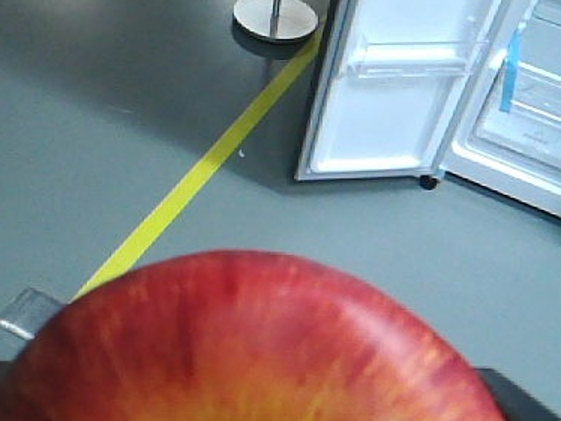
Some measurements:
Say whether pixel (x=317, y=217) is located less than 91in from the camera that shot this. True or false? True
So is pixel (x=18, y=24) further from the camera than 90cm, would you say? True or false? True
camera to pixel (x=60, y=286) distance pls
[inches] 60.9in
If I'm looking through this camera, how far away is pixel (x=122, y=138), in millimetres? 1920mm
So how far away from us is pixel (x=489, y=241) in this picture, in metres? 1.835m
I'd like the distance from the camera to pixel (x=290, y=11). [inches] 96.0in
